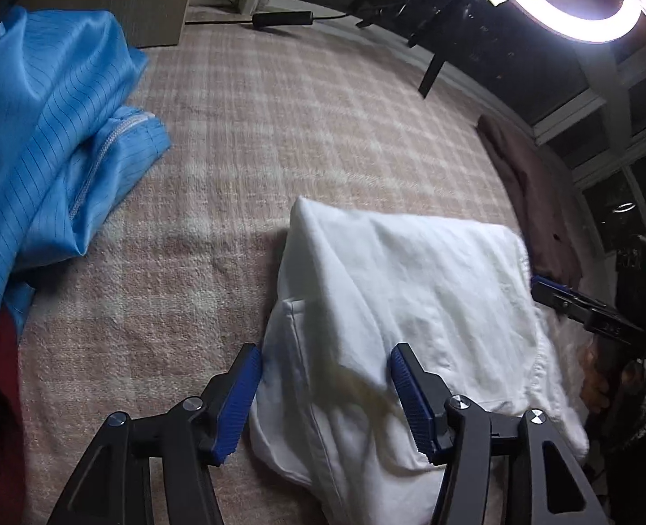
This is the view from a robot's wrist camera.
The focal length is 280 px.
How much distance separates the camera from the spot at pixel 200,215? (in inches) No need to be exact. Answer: 5 inches.
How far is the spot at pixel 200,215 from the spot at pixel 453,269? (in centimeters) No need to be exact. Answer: 15 centimeters.
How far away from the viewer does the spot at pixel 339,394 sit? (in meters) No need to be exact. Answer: 0.10 meters.
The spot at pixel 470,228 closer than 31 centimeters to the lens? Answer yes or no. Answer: Yes.
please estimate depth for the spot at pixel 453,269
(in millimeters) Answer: 149 millimeters.
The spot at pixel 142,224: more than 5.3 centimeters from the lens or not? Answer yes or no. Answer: Yes.
